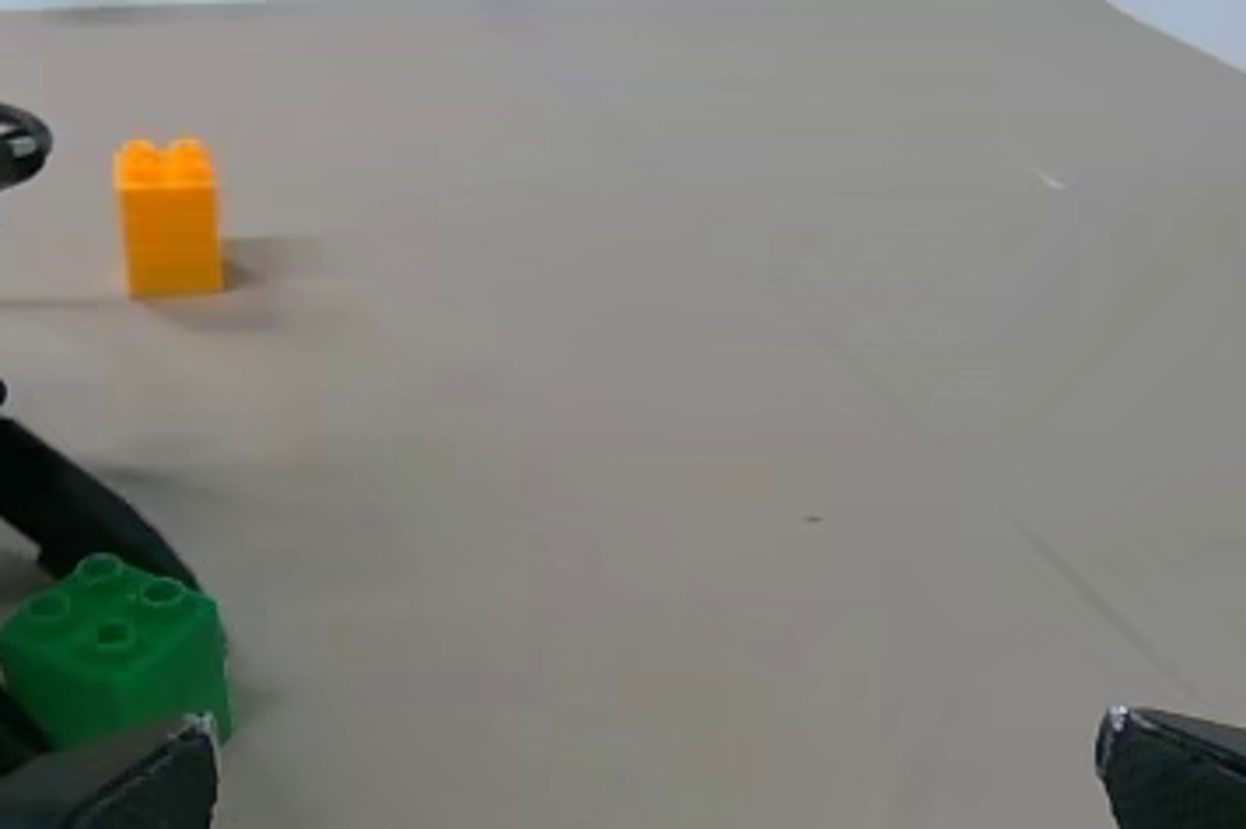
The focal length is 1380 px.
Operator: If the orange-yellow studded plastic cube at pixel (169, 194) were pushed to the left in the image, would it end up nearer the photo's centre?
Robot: no
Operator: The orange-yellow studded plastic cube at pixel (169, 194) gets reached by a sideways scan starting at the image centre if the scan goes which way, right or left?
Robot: left
